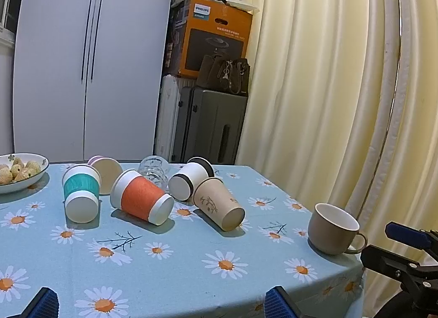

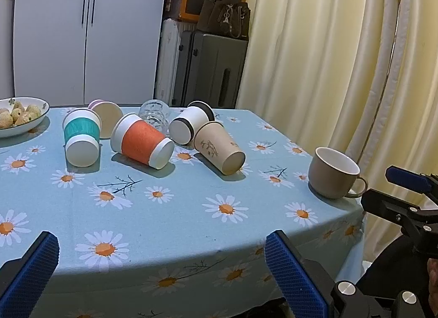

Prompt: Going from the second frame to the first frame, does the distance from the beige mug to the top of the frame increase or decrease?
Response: increase

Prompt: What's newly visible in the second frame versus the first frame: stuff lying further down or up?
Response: down

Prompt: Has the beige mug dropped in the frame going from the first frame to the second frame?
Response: no

